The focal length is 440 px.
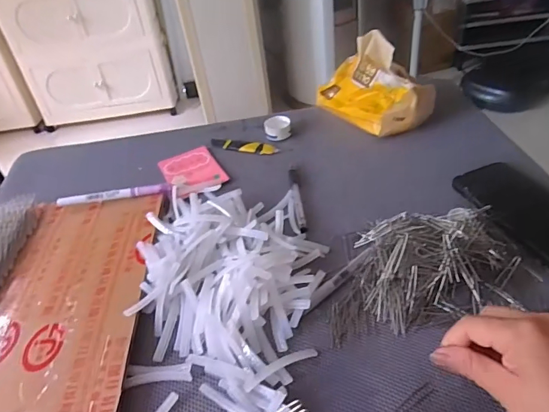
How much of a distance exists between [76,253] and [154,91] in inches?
77.49

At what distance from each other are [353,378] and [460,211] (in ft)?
0.692

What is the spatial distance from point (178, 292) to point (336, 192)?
0.216m

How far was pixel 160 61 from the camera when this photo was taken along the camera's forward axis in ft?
7.341

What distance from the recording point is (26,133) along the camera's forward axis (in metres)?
2.400

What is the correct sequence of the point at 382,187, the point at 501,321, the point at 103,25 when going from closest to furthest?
1. the point at 501,321
2. the point at 382,187
3. the point at 103,25

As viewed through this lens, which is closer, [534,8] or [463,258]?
[463,258]

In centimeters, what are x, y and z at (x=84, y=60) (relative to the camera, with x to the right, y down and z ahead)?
(-92.5, -70.6, 219.6)

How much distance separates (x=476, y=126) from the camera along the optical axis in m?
0.576

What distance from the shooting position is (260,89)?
1.903 m

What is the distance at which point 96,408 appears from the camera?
13.61 inches

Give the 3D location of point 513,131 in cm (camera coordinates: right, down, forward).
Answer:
(123.0, -38.3, 224.3)

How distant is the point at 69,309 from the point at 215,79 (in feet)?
5.240

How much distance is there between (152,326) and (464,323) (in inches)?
10.56

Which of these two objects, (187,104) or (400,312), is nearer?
(400,312)

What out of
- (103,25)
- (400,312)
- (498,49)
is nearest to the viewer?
(400,312)

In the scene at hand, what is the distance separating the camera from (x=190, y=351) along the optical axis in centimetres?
38.5

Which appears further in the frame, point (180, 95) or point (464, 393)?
point (180, 95)

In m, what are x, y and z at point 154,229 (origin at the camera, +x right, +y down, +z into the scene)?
(-0.134, 0.026, 0.500)

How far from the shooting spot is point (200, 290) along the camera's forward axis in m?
0.428

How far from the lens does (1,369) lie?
0.390m

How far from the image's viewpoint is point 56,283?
1.507 feet

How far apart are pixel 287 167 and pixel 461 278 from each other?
26.6cm
